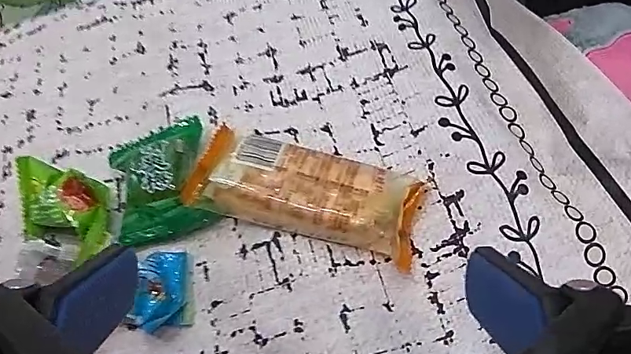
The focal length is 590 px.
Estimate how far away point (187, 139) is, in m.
0.29
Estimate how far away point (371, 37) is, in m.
0.34
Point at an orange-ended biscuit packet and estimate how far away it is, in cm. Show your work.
Pixel: (256, 180)
Edges: (295, 231), (319, 151)
Span in pixels = sqrt((319 - 295)**2 + (231 - 151)**2) = 84 px
Physical span ~ 3.8 cm
Distance from the camera = focal length * physical span / span in pixels = 590 * 3.8 / 84 = 26.7 cm
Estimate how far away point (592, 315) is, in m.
0.08
